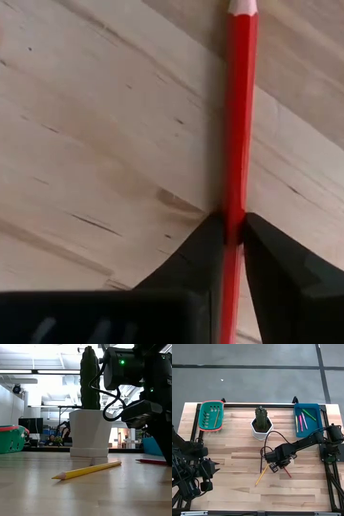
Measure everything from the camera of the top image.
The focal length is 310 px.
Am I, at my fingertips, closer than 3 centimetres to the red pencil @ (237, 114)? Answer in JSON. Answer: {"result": false}
